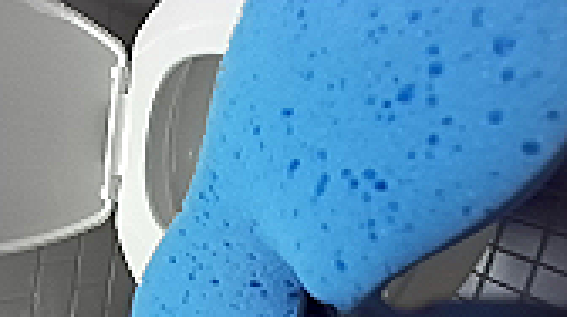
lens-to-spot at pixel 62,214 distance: 43 cm
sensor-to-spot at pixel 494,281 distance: 45 cm
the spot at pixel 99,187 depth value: 45 cm
